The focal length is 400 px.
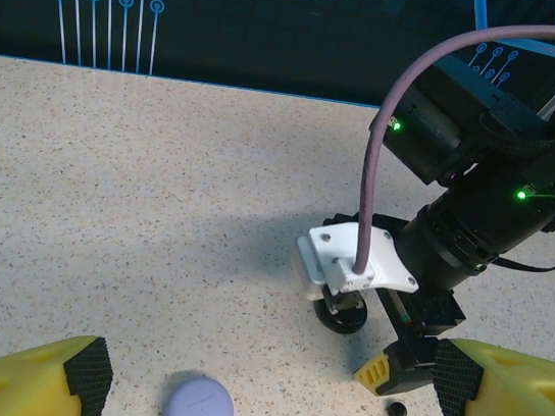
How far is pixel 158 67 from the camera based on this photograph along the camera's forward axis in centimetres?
56.0

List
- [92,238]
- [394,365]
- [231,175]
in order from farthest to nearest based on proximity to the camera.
[231,175]
[92,238]
[394,365]

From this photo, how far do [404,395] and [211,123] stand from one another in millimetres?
376

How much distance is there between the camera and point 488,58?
68.9 centimetres

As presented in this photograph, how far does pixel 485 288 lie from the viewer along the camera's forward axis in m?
0.48

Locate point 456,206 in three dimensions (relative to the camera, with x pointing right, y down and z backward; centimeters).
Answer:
(11.9, -0.1, -26.7)

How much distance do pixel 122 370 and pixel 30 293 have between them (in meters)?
0.10

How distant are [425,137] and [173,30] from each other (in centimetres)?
40.4

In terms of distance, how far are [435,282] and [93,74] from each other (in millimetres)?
468

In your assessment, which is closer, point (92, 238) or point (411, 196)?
point (92, 238)

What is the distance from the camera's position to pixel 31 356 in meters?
0.08

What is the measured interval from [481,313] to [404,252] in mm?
223

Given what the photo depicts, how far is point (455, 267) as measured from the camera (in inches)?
10.75

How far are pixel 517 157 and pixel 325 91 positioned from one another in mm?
470

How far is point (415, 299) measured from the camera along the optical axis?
283mm

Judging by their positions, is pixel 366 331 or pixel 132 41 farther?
pixel 132 41

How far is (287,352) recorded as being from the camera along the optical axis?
34.4cm

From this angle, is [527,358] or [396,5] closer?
[527,358]

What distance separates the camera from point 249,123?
539 mm

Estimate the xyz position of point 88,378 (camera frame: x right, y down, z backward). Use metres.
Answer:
(-0.041, 0.037, -0.083)

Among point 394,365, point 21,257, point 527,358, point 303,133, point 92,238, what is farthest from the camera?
point 303,133

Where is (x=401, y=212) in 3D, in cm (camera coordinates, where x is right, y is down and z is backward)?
(16.0, 0.6, -51.7)

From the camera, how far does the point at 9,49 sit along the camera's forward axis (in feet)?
1.61
